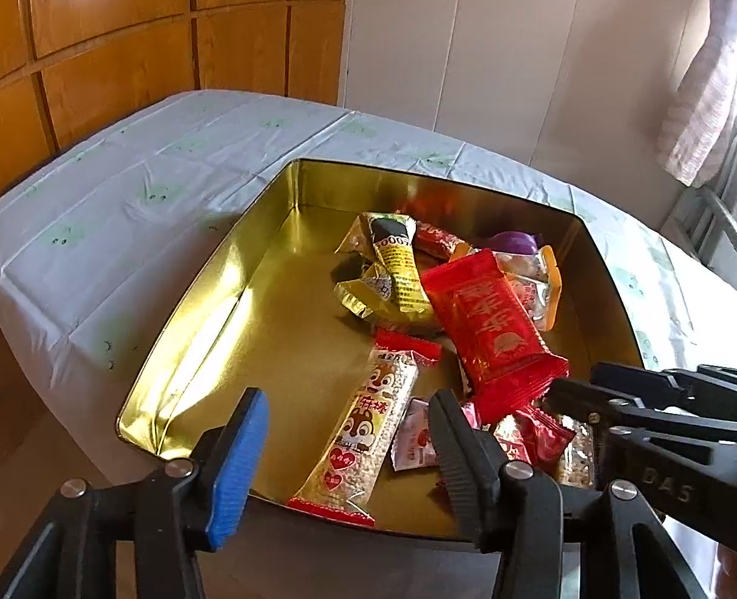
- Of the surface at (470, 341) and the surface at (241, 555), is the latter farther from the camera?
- nope
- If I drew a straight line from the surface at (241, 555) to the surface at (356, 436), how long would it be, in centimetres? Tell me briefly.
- Around 8.8 cm, point to point.
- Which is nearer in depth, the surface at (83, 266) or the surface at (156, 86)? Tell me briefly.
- It looks like the surface at (83, 266) is nearer.
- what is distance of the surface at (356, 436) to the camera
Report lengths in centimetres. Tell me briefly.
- The camera is 17.1 cm from the surface at (356, 436).
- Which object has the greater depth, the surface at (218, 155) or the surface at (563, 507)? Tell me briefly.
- It would be the surface at (218, 155).
